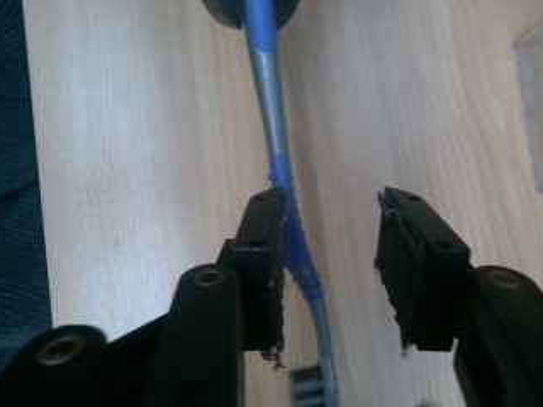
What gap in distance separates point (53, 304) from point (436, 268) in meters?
0.177

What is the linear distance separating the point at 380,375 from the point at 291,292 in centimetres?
6.6

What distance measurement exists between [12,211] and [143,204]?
0.313 feet

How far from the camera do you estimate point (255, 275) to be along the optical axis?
7.7 centimetres

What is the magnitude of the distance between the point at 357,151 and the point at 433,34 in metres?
0.089

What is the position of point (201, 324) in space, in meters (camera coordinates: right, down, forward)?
(-0.012, 0.020, 0.062)

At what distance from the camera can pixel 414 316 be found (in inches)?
3.11

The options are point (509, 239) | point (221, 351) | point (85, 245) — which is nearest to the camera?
point (221, 351)

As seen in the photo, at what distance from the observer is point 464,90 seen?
8.35 inches

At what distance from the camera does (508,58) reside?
0.217 meters

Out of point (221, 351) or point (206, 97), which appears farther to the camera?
point (206, 97)

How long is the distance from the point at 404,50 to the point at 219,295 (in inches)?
7.80

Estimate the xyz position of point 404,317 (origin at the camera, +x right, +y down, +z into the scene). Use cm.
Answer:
(3.1, 2.7, 8.4)

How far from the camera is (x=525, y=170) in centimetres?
21.1

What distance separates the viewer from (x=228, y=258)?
0.078m

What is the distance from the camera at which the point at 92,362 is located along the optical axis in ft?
0.191

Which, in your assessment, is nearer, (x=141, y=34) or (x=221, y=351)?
(x=221, y=351)

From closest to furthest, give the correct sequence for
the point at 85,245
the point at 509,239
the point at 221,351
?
1. the point at 221,351
2. the point at 85,245
3. the point at 509,239

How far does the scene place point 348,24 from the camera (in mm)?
209

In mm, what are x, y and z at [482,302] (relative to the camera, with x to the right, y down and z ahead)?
(39, 18, 65)

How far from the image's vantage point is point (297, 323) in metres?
0.190

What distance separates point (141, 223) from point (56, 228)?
39 mm

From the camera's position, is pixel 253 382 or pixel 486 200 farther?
pixel 486 200
